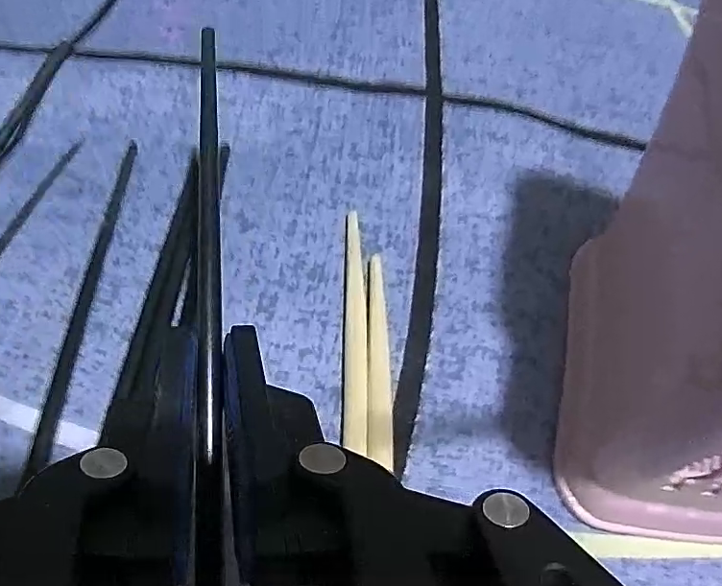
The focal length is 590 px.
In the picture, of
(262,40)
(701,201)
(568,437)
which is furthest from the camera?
(262,40)

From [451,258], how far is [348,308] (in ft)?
0.127

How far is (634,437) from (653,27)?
0.868 ft

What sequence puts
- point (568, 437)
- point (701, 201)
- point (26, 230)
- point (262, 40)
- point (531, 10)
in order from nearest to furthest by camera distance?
point (701, 201) < point (568, 437) < point (26, 230) < point (262, 40) < point (531, 10)

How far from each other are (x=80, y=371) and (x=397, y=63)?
174 millimetres

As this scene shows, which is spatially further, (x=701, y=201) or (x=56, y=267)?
(x=56, y=267)

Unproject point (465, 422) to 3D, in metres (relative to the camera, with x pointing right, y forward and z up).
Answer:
(0.030, 0.159, -0.035)

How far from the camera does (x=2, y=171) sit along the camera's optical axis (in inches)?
7.43

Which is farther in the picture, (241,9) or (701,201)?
(241,9)

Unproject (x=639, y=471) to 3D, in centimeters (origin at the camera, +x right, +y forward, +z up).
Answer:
(7.0, 12.9, -4.5)

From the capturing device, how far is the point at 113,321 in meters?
0.164

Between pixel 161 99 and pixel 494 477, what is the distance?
182mm

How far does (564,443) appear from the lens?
0.510 feet

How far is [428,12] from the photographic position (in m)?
0.262

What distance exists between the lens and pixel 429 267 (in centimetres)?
18.4

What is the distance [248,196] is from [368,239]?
0.141 feet

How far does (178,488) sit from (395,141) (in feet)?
0.528

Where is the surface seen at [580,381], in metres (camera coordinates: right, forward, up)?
(0.064, 0.162, -0.027)

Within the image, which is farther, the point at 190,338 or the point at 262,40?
the point at 262,40

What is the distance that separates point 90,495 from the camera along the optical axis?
0.233ft

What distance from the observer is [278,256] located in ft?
0.596

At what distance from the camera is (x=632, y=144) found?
22.6 cm

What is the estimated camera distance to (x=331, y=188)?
7.78 inches
